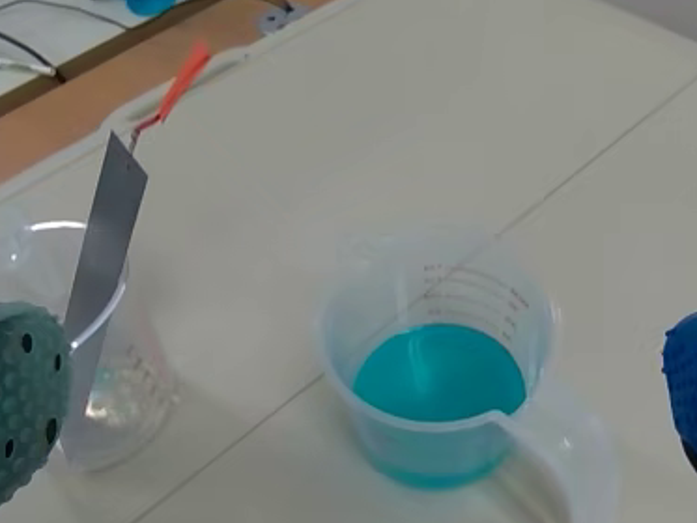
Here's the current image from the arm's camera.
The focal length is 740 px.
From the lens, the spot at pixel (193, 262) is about 44.7cm away.
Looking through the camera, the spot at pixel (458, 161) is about 47.2cm away.
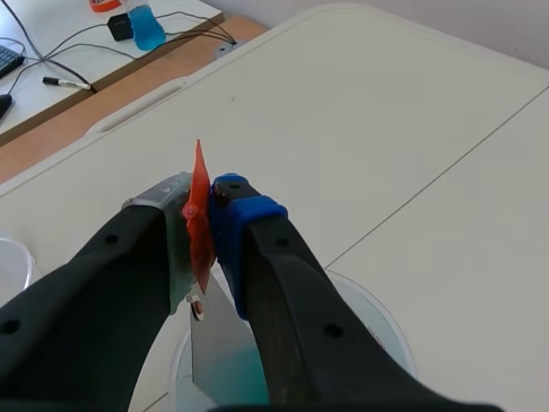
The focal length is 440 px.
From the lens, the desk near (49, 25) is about 110.1cm away.
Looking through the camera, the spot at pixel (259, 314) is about 9.4cm away.
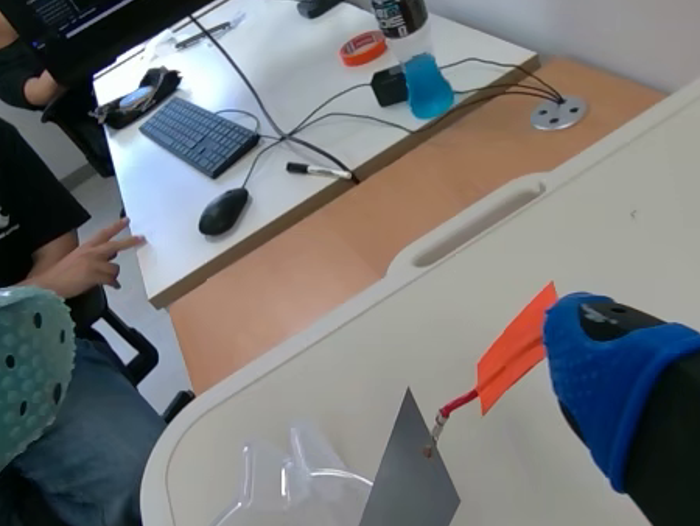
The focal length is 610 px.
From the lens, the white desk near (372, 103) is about 103.1cm away.
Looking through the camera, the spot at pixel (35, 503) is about 108.2cm away.
